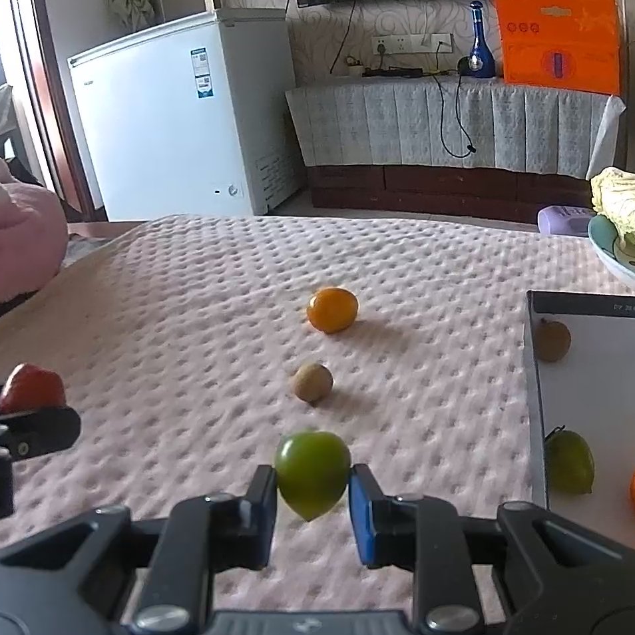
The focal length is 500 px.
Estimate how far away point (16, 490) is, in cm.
26.9
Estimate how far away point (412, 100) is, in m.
1.529
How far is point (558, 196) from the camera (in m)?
1.491
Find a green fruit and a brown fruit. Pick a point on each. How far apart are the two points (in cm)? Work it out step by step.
Green fruit: at (310, 472), depth ≈ 14.3 cm
Brown fruit: at (553, 339), depth ≈ 29.3 cm
Offset in the image plane ≈ 16.4 cm
Depth offset = 29.3 - 14.3 = 15.0 cm
Distance = √(offset in the image plane² + depth offset²) = √(16.4² + 15.0²) = 22.2 cm
